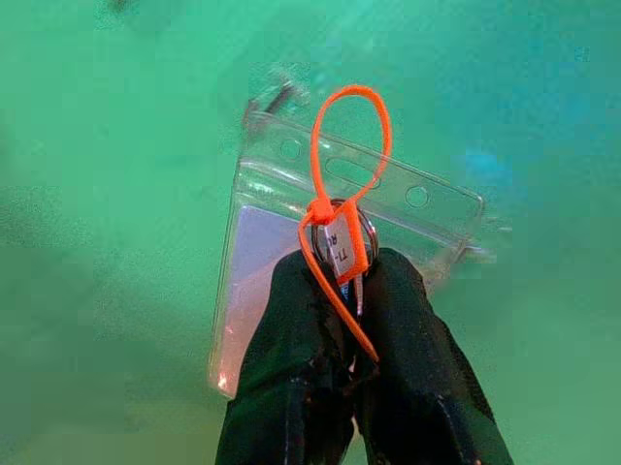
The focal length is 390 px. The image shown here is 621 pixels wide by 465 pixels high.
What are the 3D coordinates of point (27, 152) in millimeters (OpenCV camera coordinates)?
(-115, -31, 158)

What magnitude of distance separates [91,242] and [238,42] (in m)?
0.094

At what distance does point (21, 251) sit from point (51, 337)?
0.037 meters

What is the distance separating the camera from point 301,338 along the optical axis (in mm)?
63

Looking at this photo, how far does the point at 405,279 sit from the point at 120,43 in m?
0.140

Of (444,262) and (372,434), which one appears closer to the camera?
(372,434)

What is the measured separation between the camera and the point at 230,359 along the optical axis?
13.9 centimetres

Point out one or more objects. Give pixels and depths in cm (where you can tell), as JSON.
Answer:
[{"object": "clear plastic sleeve", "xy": [258, 246]}, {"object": "keys", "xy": [343, 242], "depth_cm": 8.2}]

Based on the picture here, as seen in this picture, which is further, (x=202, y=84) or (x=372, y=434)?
(x=202, y=84)

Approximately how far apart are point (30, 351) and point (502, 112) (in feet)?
0.643

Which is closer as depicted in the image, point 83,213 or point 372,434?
point 372,434

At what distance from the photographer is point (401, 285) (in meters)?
0.074

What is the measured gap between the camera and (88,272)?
0.497ft

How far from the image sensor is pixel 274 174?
0.434 feet

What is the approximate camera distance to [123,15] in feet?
0.483

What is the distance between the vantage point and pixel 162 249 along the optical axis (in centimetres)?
14.6

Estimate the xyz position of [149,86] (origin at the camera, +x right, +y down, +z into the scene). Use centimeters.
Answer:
(-5.9, -5.2, 14.4)

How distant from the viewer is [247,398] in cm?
6.2
